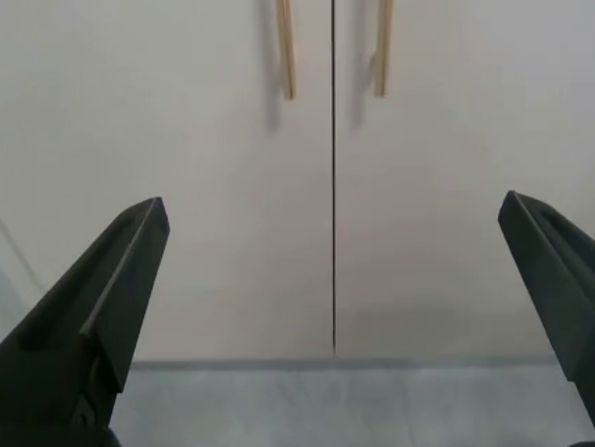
The depth of point column 473, row 342 is 0.726 meters.
In camera coordinates, point column 50, row 229 has a depth of 0.547 meters.
The distance separating point column 39, row 254 and point column 50, row 229 is roughly 0.051 meters.
The range from the camera to point column 39, row 254 is 0.574 meters.
Point column 400, row 354 appears at a camera distance of 0.751 meters.
